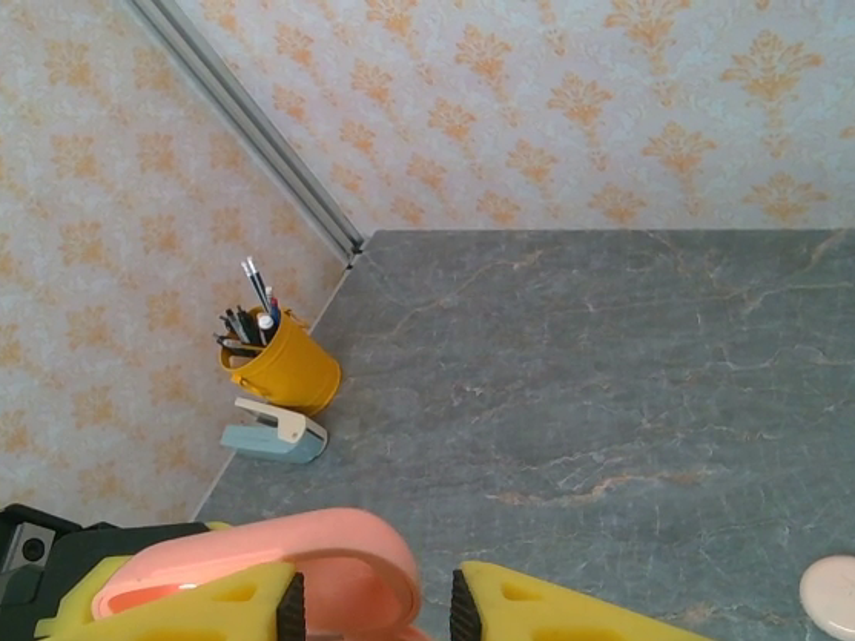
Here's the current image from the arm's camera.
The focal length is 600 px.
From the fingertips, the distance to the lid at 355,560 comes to 0.6cm.
